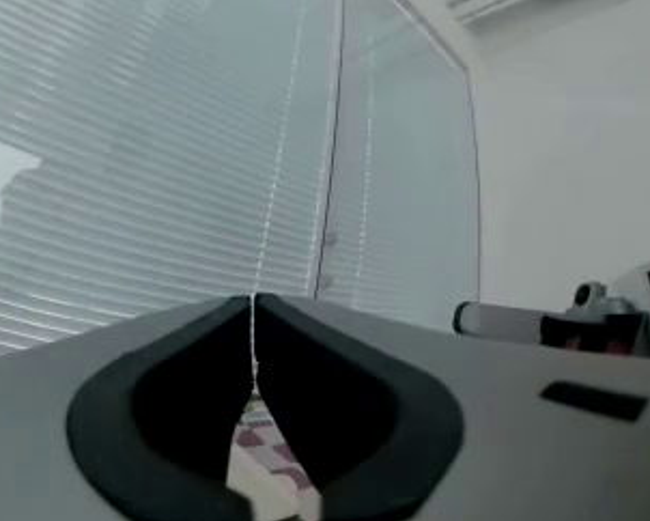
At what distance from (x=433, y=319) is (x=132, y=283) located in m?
1.108

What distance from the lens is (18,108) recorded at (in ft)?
1.139

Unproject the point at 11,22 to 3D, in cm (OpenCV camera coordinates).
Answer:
(-54.5, -37.6, 29.3)

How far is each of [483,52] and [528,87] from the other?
43.9 centimetres

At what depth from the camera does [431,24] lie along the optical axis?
140.2 centimetres

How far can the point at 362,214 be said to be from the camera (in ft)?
3.232

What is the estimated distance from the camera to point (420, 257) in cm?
123.6

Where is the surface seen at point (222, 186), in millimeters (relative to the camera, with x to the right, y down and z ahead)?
(-214, -150, 651)

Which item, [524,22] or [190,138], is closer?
[190,138]

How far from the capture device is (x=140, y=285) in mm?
549

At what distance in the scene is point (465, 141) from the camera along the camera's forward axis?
1595 millimetres

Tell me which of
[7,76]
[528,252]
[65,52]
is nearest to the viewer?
[7,76]

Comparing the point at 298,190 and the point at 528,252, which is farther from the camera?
the point at 528,252

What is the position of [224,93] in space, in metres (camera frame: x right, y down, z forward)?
(-0.218, -0.366, 0.631)

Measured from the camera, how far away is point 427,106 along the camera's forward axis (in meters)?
1.305

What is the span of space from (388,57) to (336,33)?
304 millimetres

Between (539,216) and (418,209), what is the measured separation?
2.774ft

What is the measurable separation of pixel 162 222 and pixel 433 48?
5.158 ft

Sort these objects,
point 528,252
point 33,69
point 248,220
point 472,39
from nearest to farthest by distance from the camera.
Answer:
point 33,69 → point 248,220 → point 528,252 → point 472,39

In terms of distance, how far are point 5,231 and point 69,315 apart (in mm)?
177

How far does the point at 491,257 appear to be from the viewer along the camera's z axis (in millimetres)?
1713

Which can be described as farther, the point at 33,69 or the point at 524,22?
the point at 524,22

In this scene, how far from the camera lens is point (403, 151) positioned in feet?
3.778
